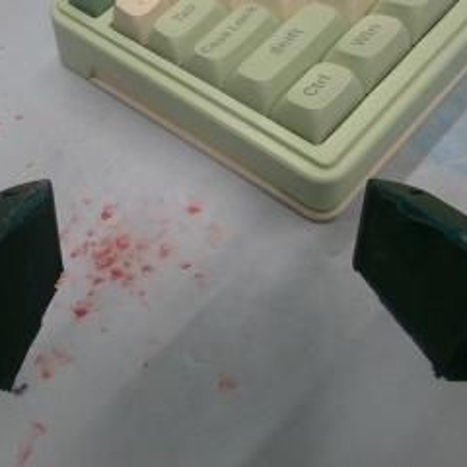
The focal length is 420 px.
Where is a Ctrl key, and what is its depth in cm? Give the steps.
Position in the image: (325, 94)
Edges: (291, 129), (349, 71)
Size in pixels = √((349 - 291)² + (129 - 71)²) = 82 px
Actual size ≈ 2.2 cm
Depth = focal length · actual size / size in pixels = 420 · 2.2 / 82 = 11.3 cm
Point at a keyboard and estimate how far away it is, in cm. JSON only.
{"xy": [296, 84], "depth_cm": 12.1}
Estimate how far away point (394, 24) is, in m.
0.12
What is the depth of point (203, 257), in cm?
13.6
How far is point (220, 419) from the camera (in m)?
0.11
